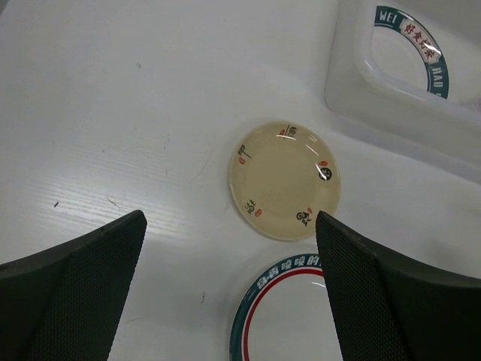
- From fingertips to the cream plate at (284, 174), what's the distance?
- My estimate: 24.2 cm.
